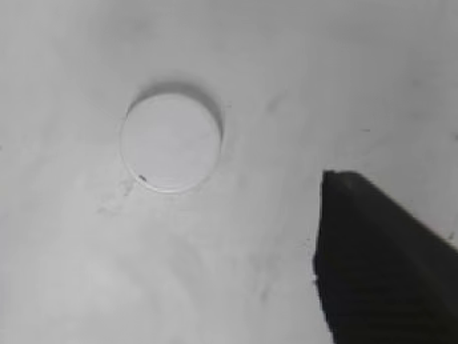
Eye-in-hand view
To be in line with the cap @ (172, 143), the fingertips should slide one centimetre right.
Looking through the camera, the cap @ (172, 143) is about twenty-five centimetres away.
